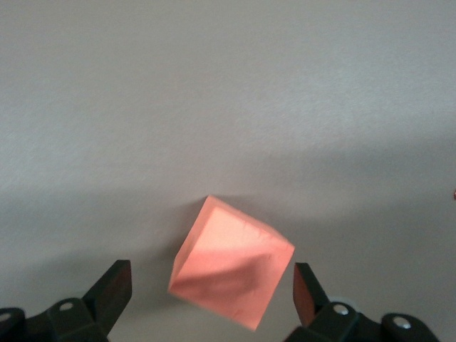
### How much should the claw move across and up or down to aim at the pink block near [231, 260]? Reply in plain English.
1.1 cm right and 1.1 cm up in the end effector's frame.

